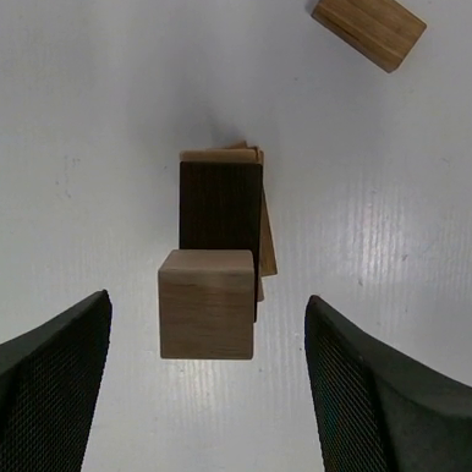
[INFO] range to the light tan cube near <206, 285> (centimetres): 14.8
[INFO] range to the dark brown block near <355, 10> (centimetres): 27.1
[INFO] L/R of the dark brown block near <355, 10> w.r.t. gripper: right
